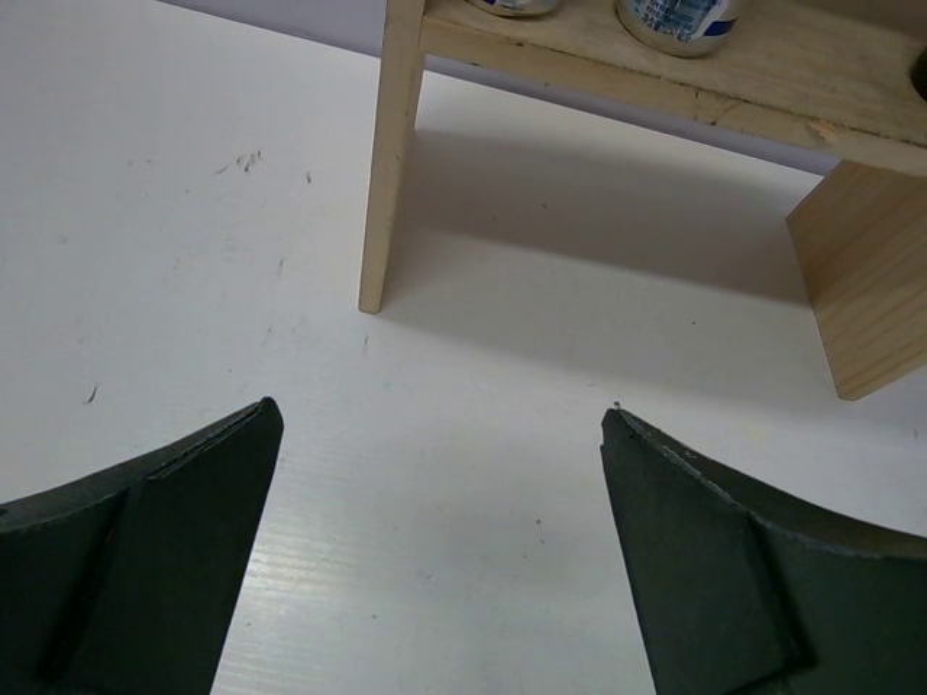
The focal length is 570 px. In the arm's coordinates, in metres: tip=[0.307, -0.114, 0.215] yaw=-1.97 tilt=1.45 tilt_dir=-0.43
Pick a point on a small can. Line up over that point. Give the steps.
Small can: at (677, 28)
Spot straight below the gripper: (366, 569)
Gap right in the picture ≈ 0.089 m
Gap up in the picture ≈ 0.173 m
Picture right, in the arm's axes = (cos(yaw), sin(yaw)) = (cos(-1.97), sin(-1.97)) = (-0.389, -0.921)
Picture up, in the arm's axes = (-sin(yaw), cos(yaw)) = (0.921, -0.389)
Move = gap right * picture right + gap up * picture up = 0.089 * (-0.389, -0.921) + 0.173 * (0.921, -0.389) = (0.125, -0.149) m
New position = tip + move = (0.307, -0.114) + (0.125, -0.149) = (0.432, -0.263) m
Distance to move = sqrt(0.125^2 + (-0.149)^2) = 0.194 m
Lined up already (within 0.02 m)? 0.194 >= 0.02, so no
